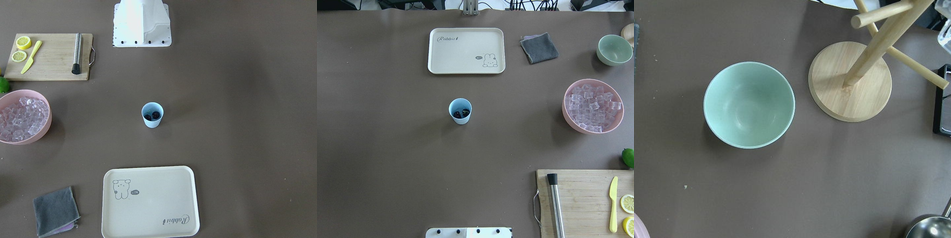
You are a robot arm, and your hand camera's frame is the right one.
Going straight from the metal scoop @ (932,234) to the surface at (838,174) covers 16.3 centimetres.
Seen from the camera, the metal scoop @ (932,234) lies at a depth of 38.4 centimetres.
The camera depth at the surface at (645,185) is 38.5 centimetres.
In camera coordinates, the surface at (838,174) has a depth of 41.7 centimetres.
